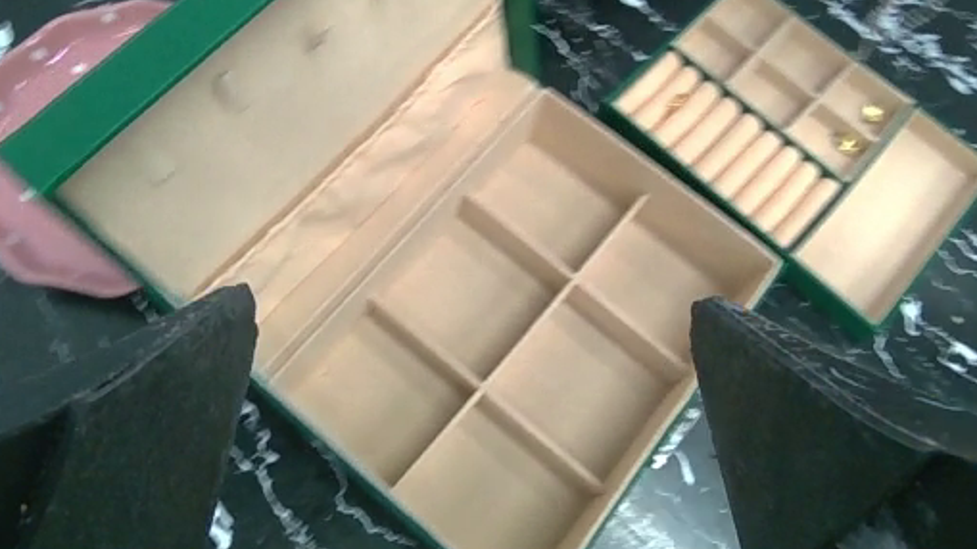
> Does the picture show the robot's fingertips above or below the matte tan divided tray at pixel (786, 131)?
Below
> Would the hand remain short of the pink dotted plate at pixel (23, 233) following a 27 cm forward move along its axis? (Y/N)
N
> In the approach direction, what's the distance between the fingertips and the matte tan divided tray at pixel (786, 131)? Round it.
0.27 m
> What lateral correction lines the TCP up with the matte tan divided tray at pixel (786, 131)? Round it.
Right: 0.19 m
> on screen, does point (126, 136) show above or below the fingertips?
Above
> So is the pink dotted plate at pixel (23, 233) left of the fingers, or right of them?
Left
